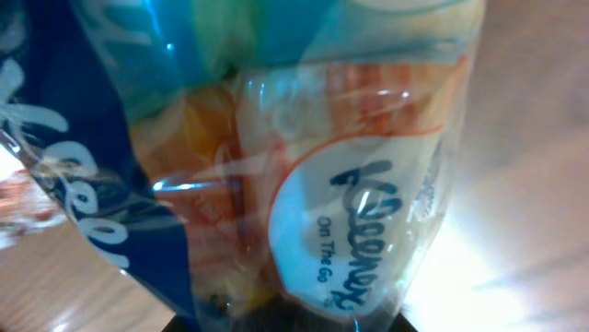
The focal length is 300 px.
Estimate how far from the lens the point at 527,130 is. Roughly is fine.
10 cm
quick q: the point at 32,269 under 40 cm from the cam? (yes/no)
yes
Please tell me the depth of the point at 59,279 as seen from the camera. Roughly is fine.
17 cm
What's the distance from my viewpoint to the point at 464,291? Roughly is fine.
13 cm
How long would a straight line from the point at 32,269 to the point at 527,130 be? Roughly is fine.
24 cm
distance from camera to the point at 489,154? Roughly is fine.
10 cm
